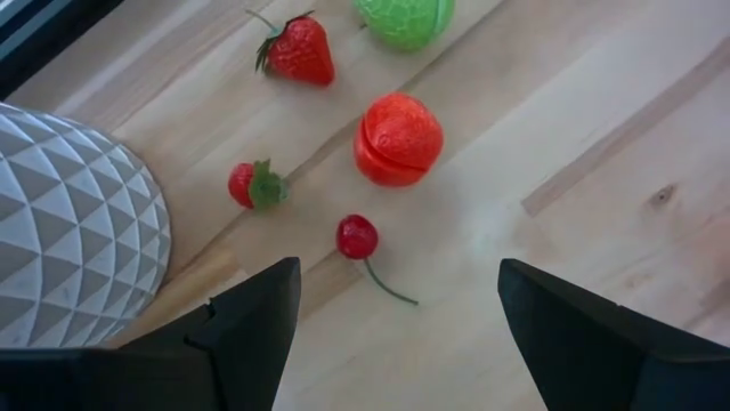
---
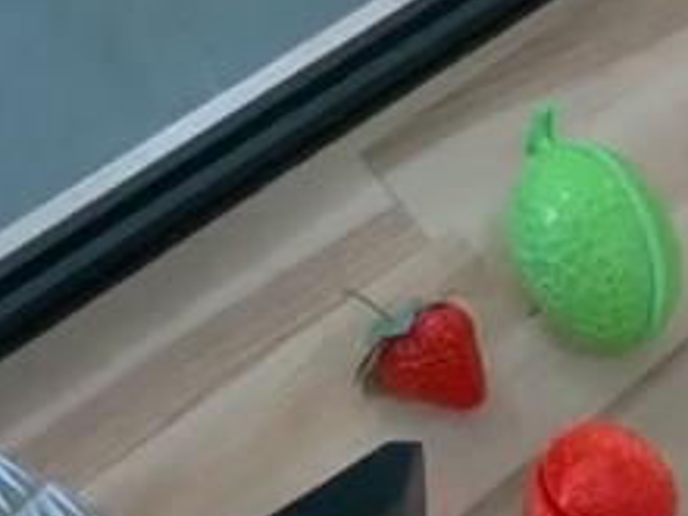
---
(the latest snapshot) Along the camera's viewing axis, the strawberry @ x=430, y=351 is 30.4cm out.
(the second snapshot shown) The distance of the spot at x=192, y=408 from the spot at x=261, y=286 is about 4.6cm.
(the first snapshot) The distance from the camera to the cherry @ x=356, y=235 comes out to 19.2cm.
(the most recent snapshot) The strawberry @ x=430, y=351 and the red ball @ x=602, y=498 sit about 6.9cm from each other.
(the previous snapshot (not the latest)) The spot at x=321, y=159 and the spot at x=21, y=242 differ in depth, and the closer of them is the spot at x=21, y=242.
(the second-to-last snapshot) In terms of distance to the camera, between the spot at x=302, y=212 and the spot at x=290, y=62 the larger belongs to the spot at x=302, y=212.
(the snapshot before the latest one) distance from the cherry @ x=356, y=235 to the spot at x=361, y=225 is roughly 0.6cm
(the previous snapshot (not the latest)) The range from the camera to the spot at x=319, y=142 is 20.9cm.
